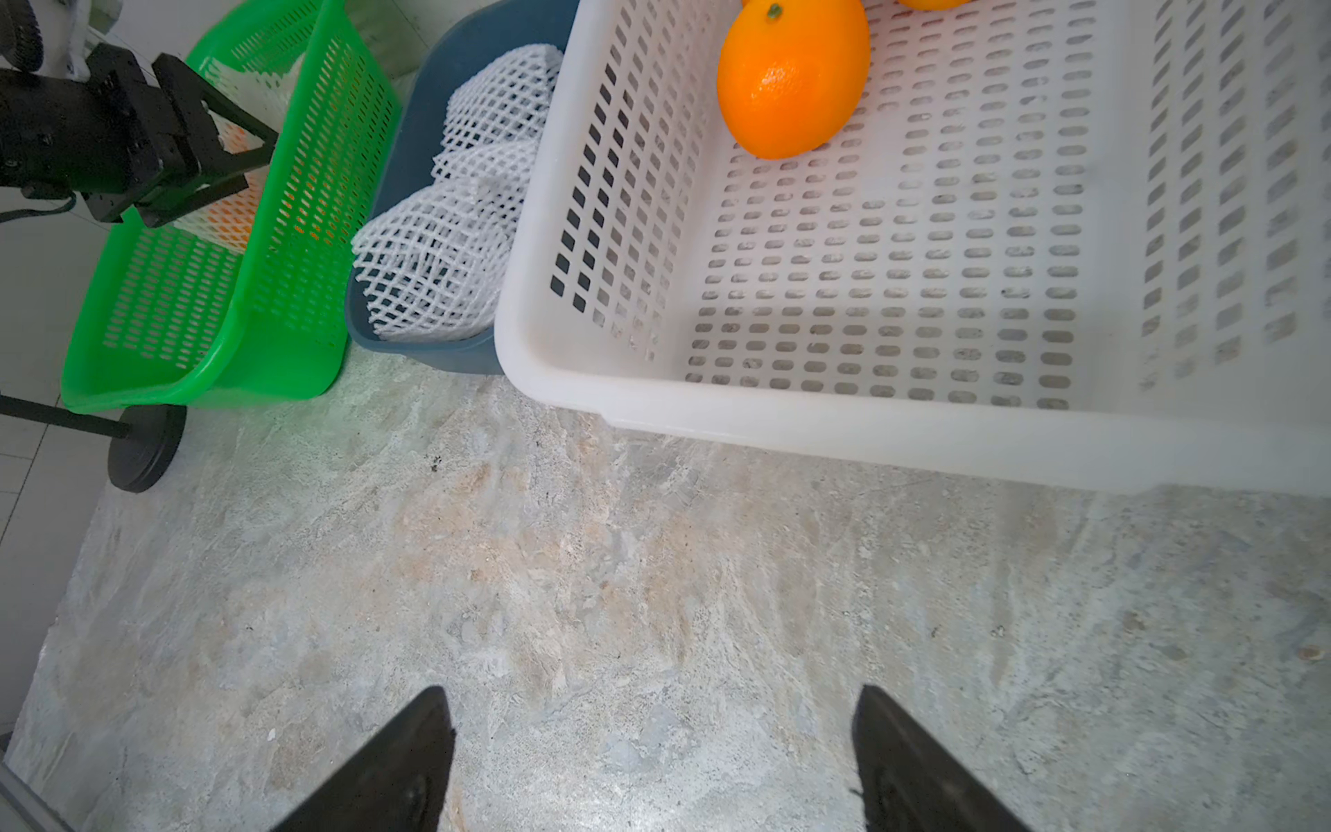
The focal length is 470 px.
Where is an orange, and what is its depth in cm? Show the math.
Location: (792, 73)
Opposite edges: (717, 79), (866, 79)
Apparent size = 866 - 717 = 149 px
Physical size ≈ 7.4 cm
Depth = focal length * physical size / apparent size = 470 * 7.4 / 149 = 23.3 cm
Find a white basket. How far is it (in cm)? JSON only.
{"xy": [1023, 287], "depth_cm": 21.0}
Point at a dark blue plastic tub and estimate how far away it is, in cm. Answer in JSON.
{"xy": [482, 30], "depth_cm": 34.2}
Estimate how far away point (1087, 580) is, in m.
0.183
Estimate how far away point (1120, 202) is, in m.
0.199
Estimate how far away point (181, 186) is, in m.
0.339
